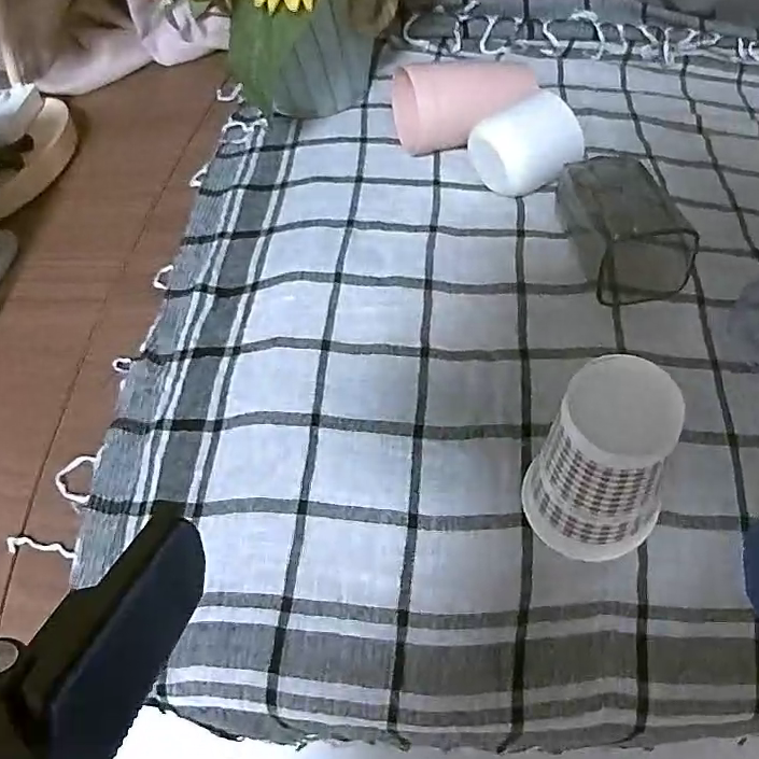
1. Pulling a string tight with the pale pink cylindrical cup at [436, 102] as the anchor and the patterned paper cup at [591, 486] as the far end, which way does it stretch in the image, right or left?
right
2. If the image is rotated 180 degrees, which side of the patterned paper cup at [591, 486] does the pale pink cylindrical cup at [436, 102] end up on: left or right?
right
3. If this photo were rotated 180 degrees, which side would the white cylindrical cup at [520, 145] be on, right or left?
left
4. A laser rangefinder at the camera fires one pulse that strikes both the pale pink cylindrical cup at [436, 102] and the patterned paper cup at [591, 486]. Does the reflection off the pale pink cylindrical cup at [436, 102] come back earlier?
no
